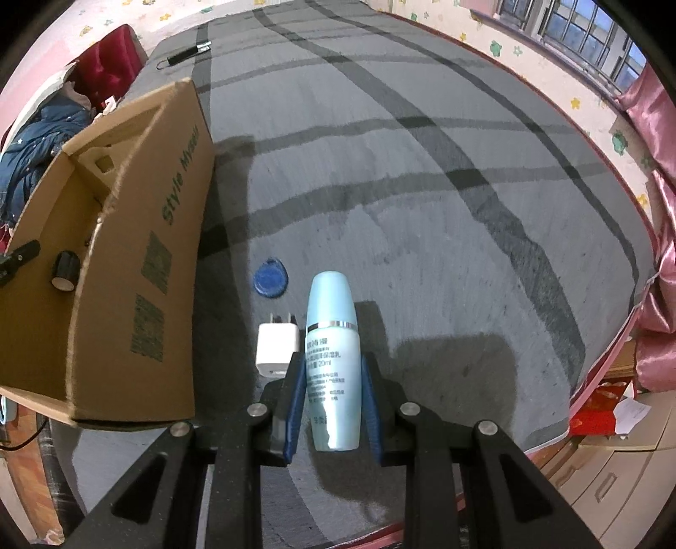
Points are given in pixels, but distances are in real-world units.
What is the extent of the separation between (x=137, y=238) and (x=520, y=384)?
287 millimetres

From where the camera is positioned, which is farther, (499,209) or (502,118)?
(502,118)

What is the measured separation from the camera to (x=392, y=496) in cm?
13.2

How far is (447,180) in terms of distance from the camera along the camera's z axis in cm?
25.0

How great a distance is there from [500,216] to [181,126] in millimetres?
328

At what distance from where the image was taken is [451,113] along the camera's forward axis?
1.021 feet

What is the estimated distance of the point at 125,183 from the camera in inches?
3.98

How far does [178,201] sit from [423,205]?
22.1 centimetres

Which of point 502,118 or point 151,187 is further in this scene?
point 502,118

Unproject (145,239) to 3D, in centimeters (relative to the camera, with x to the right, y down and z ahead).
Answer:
(-11.3, -3.2, 12.4)

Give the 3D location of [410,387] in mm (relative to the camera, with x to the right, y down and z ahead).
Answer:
(54, 66, 168)

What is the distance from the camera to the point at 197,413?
0.524 feet

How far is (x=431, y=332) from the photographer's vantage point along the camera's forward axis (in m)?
0.184

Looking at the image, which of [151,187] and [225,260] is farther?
[225,260]

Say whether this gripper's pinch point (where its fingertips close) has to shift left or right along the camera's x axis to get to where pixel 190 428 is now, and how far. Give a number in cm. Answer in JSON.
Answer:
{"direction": "left", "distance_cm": 4.6}

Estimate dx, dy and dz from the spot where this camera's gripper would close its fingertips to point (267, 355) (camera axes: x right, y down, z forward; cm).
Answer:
(-4.3, 0.3, 2.9)

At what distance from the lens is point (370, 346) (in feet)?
0.599

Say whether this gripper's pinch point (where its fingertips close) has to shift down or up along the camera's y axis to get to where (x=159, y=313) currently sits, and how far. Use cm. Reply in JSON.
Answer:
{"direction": "up", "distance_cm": 2.3}

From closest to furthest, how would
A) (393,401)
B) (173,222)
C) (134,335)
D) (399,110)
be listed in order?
(393,401) → (134,335) → (173,222) → (399,110)

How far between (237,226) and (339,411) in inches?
7.34

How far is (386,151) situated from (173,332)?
27.7cm

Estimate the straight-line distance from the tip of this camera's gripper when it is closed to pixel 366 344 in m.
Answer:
0.059

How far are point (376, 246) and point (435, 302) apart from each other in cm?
6.8

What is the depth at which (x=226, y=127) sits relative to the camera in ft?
0.931

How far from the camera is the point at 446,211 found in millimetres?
232

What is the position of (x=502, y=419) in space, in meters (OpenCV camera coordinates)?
(0.130, 0.098, 0.152)

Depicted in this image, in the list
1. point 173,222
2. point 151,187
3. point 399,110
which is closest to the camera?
point 151,187
